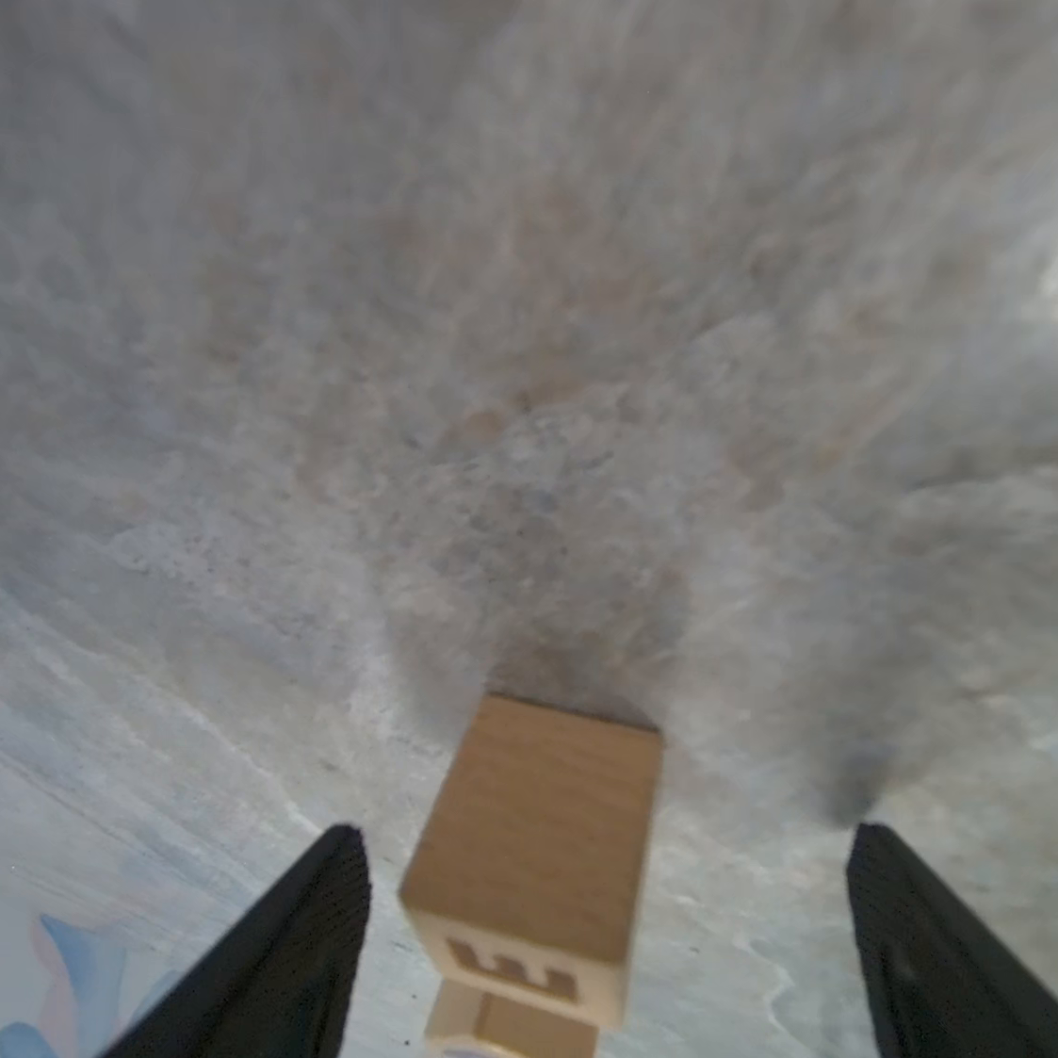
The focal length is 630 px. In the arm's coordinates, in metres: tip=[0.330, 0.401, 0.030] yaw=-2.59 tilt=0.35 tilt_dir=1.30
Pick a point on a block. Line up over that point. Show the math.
Block: at (530, 856)
Going straight down, the gripper lands at: (624, 858)
Error right in the image ≈ -0.011 m
Error up in the image ≈ 0.013 m
Image right, in the arm's axes = (cos(yaw), sin(yaw)) = (cos(-2.59), sin(-2.59)) = (-0.852, -0.524)
Image up, in the arm's axes = (-sin(yaw), cos(yaw)) = (0.524, -0.852)
Move = error right × image right + error up × image up = -0.011 × (-0.852, -0.524) + 0.013 × (0.524, -0.852) = (0.016, -0.005) m
Target = tip + move = (0.330, 0.401) + (0.016, -0.005) = (0.346, 0.396) m
Length of the move = √(0.016² + (-0.005)²) = 0.017 m
Lined up already (within 0.02 m)? 0.017 < 0.02, so yes
